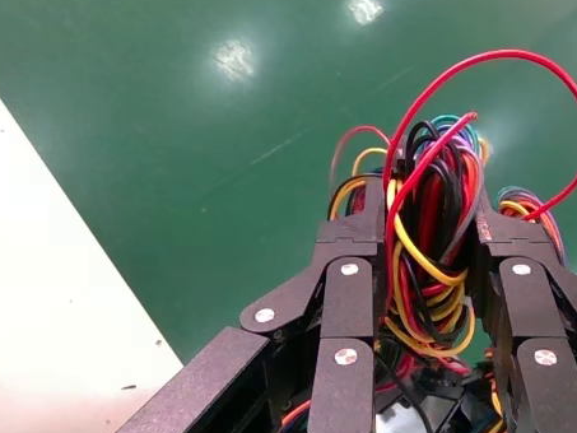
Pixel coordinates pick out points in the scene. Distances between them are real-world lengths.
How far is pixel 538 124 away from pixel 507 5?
841mm

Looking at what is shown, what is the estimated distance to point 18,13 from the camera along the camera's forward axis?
4.929 feet

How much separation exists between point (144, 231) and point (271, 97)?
622mm

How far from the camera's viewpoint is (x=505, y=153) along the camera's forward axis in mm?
2264

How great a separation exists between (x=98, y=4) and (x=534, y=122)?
6.235ft

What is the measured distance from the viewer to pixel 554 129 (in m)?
2.565

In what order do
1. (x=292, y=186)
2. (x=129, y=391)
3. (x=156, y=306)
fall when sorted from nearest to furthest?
1. (x=129, y=391)
2. (x=156, y=306)
3. (x=292, y=186)

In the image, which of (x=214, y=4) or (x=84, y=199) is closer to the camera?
(x=84, y=199)

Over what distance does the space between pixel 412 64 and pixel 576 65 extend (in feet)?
4.821

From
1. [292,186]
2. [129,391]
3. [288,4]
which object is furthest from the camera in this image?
[288,4]

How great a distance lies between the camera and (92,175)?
4.594 ft

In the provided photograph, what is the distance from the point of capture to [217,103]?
1.659 metres

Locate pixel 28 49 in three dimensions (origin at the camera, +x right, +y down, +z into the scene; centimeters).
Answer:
(-62.4, -41.3, 147.1)

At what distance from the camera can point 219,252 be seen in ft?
4.761

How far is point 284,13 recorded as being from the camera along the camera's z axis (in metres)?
1.978

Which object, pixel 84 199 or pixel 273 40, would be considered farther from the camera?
pixel 273 40

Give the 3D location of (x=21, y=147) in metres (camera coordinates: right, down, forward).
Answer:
(-0.273, -0.073, 0.633)

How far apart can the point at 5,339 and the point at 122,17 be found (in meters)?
1.300

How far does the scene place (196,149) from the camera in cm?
156.1

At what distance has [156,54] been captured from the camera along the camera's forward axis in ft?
5.375

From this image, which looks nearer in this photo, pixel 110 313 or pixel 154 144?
pixel 110 313

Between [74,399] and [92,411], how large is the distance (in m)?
0.020

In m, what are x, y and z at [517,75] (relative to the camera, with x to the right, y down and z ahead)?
(1.145, -0.706, 2.607)
